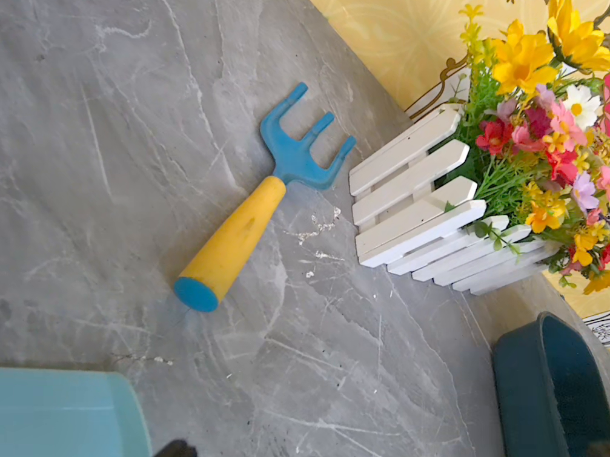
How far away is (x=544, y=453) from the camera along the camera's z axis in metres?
0.309

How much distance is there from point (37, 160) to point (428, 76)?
0.420 meters

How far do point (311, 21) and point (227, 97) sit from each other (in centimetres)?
17.9

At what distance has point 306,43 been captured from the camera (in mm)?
419

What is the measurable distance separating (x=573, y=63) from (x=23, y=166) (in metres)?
0.328

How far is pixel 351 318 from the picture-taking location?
312mm

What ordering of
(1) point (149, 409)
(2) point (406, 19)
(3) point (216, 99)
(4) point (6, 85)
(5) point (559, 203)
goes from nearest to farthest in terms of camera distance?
(1) point (149, 409) < (4) point (6, 85) < (5) point (559, 203) < (3) point (216, 99) < (2) point (406, 19)

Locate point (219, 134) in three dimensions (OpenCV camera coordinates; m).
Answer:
(-0.055, -0.061, 0.302)

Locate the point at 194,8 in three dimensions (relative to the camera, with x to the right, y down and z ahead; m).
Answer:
(-0.079, -0.157, 0.335)

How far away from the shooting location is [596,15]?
0.396 m

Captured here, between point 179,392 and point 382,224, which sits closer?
point 179,392

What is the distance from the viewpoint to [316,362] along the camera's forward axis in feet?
0.911

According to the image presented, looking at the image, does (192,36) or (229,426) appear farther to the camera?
(192,36)

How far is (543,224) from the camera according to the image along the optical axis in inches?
10.46

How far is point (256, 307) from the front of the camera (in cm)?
26.6

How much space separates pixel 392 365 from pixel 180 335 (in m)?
0.169

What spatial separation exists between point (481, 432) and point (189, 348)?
0.932 feet

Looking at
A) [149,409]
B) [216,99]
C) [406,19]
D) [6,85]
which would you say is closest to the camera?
[149,409]

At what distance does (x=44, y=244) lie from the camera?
21.4cm

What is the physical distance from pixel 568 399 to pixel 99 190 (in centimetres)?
51.2

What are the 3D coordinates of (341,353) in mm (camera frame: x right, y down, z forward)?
(29, 85, 292)

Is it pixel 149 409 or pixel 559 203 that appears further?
pixel 559 203

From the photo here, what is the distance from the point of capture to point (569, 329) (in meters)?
0.402
